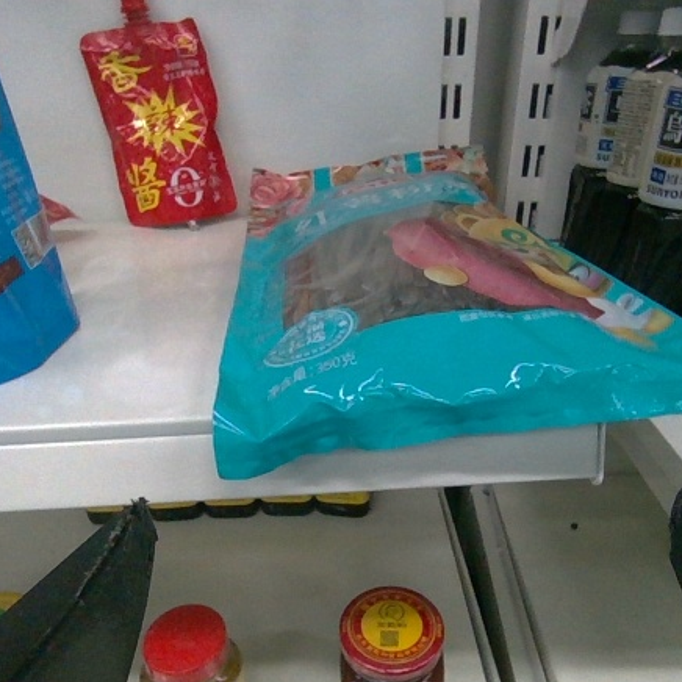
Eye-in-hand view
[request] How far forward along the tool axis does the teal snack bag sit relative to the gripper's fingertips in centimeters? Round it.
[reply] 16 cm
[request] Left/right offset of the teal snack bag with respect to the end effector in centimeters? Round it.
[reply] Right: 4 cm
